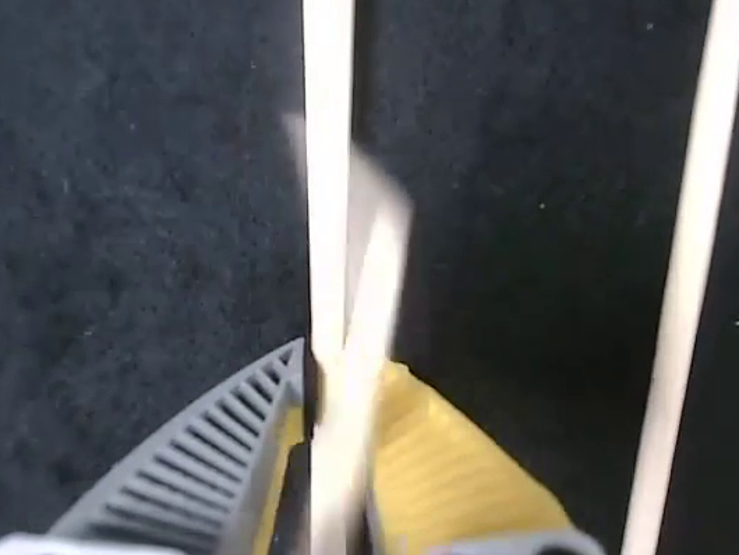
(1) Quick one: depth of the surface at x=623, y=432?
Solution: About 124 millimeters.
(2) Please tell me the depth of the surface at x=720, y=451 as seen from the camera.
Solution: It's about 125 millimeters away.
(3) The surface at x=561, y=32 — depth?
Solution: 97 millimeters from the camera.
(4) Estimate the distance from the camera to the surface at x=147, y=297.
Solution: Estimated at 112 millimeters.
(5) The surface at x=442, y=147 — depth?
Solution: I'd say 106 millimeters.
(6) How far is the surface at x=190, y=274 from where the picture was taken?
Solution: 111 millimeters from the camera.
(7) Between the surface at x=190, y=274 and the surface at x=147, y=297, how far is it?
Solution: Roughly 9 millimeters.
